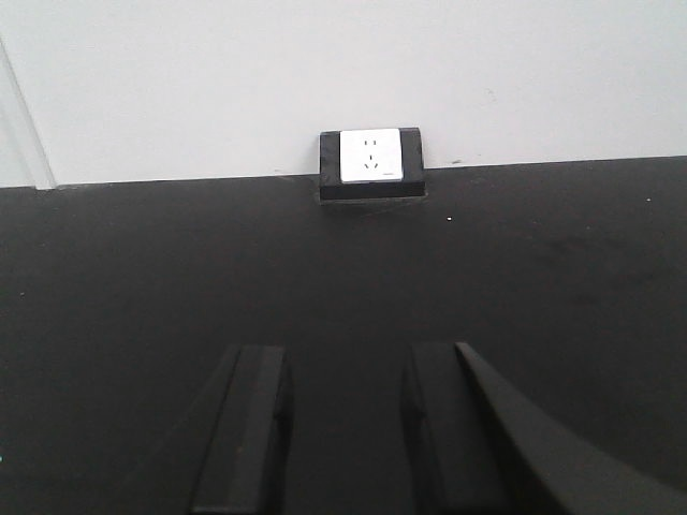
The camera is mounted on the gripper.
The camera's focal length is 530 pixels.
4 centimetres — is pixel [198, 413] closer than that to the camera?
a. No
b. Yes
a
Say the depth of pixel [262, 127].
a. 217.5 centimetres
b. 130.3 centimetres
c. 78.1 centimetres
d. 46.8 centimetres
c
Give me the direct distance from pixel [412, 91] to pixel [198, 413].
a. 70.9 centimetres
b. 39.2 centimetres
a
